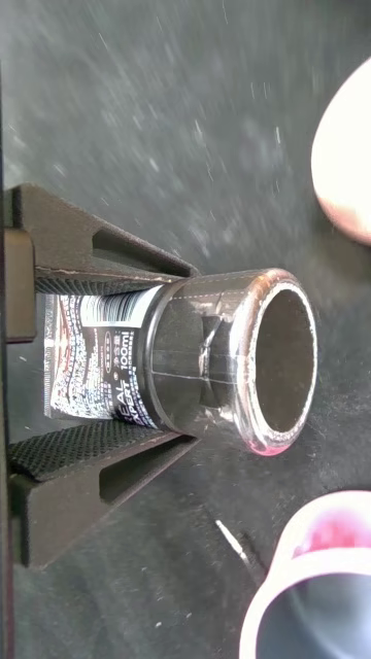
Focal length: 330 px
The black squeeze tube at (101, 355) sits 3.8 inches from the camera.
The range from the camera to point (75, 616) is 8.0 inches.
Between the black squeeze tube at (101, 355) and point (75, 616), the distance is 8.2 inches.
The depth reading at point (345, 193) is 4.6 inches.
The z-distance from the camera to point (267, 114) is 6.6 inches.
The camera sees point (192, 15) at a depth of 7.4 inches.
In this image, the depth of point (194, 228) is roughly 7.1 inches.
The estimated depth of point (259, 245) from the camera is 6.6 inches.
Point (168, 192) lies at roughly 7.4 inches from the camera.
